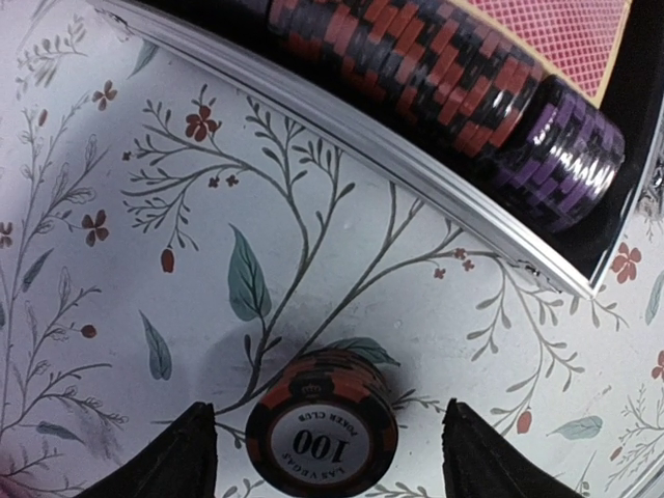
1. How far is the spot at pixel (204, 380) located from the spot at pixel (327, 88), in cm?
10.5cm
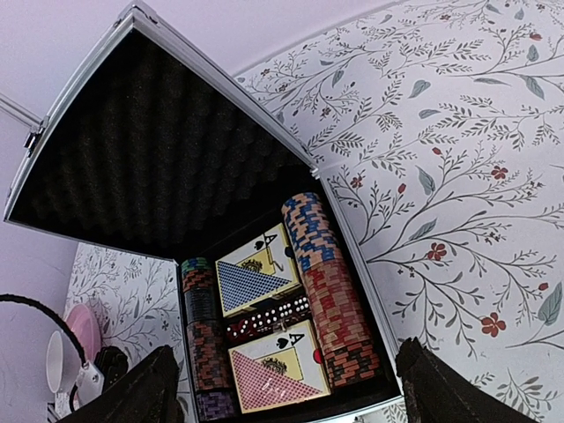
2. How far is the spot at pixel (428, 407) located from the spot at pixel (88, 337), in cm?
57.9cm
